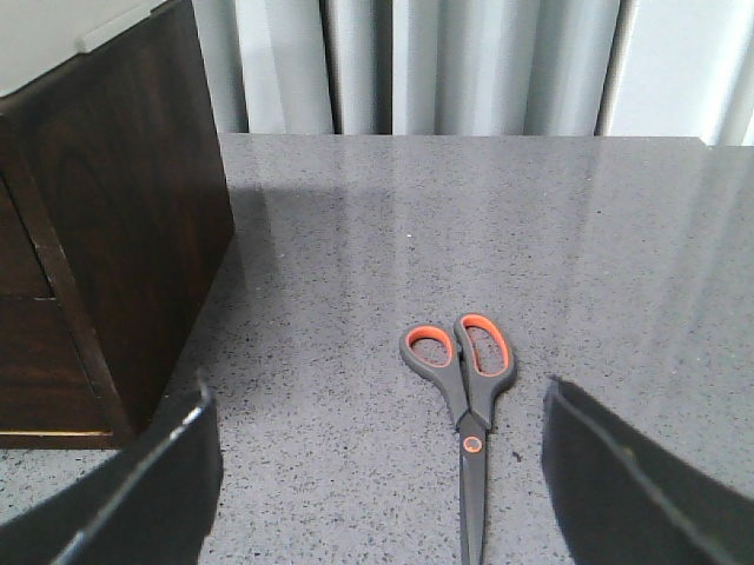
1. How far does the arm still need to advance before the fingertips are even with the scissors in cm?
Around 21.7 cm forward.
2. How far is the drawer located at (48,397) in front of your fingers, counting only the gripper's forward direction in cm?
Still 17.8 cm.
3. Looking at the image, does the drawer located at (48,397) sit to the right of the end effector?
no
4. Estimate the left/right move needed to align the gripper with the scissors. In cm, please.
Roughly 5.8 cm to the right for the scissors.
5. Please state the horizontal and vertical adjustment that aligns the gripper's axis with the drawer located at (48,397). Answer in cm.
It's 18.1 cm to the left and 10.6 cm down.
